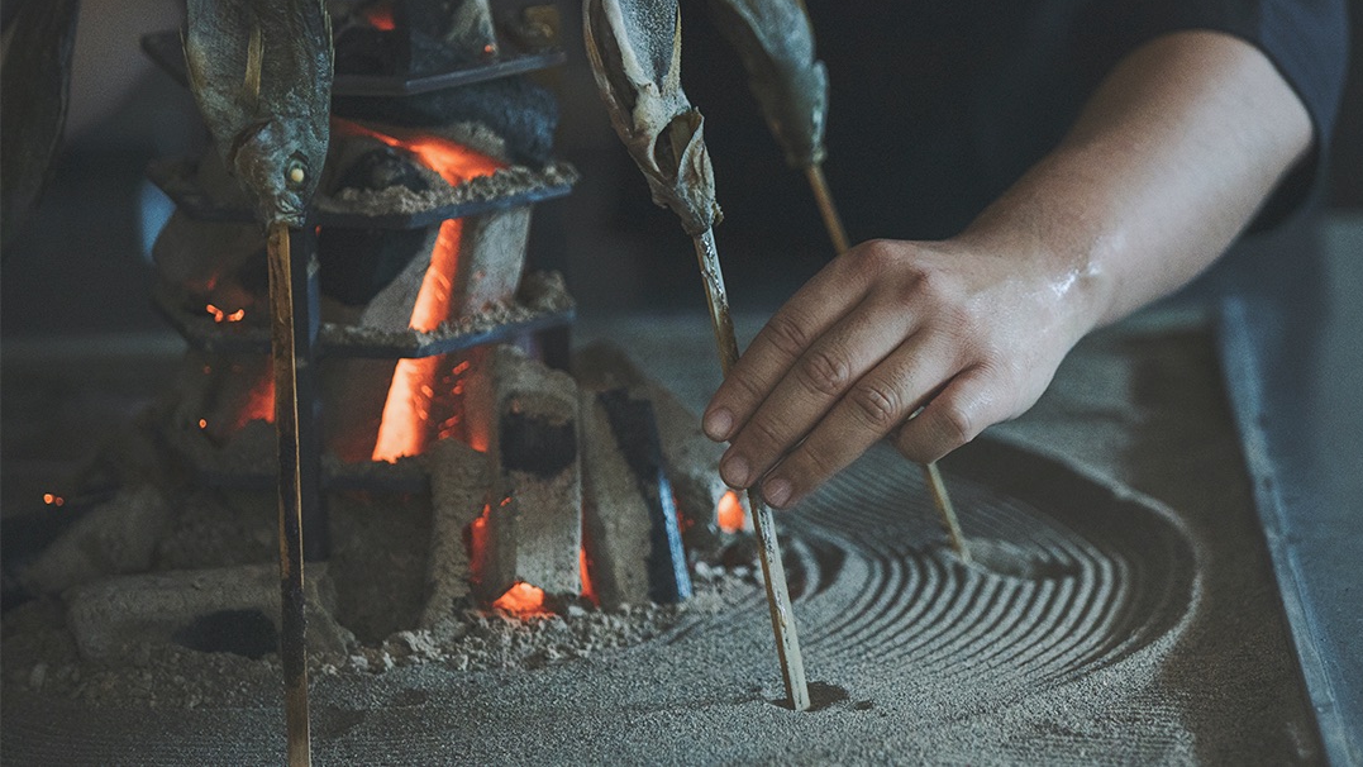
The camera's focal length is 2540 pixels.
Q1. Determine whether the bamboo skewer @ (752, 496) is positioned at a distance of less than 500 millimetres from the camera. True or false?
A1. false

Q2. Checking: how far is the spot at (797, 384) from my camera right now? I need it in millimetres.
A2. ~1035 millimetres

Q3. what is distance of the spot at (501, 611) to the camera
I need it in millimetres.
A3. ~1124 millimetres

Q4. How far away from the viewer does the spot at (541, 296) sit? I need it in millimetres.
A4. ~1170 millimetres

Q5. Please estimate how far the spot at (541, 296) lies from the bamboo skewer @ (752, 496). I need it in millimetres.
A5. ~180 millimetres

Q6. What's the depth of the spot at (429, 585) in this frame? I need it in millimetres.
A6. ~1122 millimetres

Q7. Let me check the distance from the spot at (429, 585) to the spot at (797, 384). I need it in millimetres.
A7. ~208 millimetres

